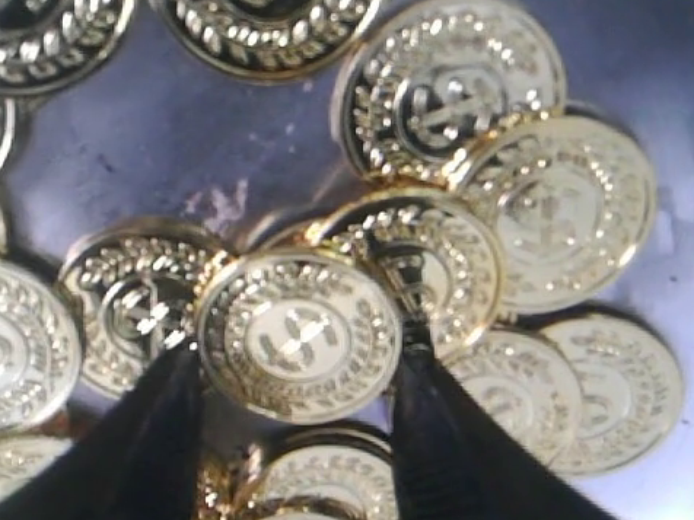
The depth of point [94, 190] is eleven centimetres.
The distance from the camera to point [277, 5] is ten centimetres.
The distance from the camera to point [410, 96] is eleven centimetres.
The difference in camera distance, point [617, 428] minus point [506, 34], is three centimetres.
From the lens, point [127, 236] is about eleven centimetres away.
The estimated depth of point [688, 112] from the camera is eleven centimetres.
